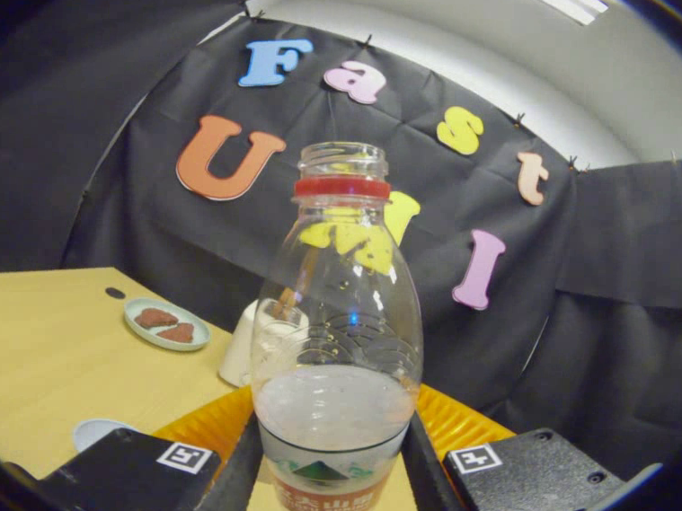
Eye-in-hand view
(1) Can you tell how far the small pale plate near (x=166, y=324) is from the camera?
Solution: 0.56 metres.
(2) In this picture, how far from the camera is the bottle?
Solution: 0.08 metres.
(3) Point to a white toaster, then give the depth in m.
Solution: This image doesn't seem to have a white toaster in it.
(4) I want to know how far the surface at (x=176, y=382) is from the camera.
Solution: 0.40 metres.
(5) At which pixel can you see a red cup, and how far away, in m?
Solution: I can't tell, because I don't see any red cup.
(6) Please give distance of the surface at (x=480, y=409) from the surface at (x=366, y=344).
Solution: 1.22 metres.
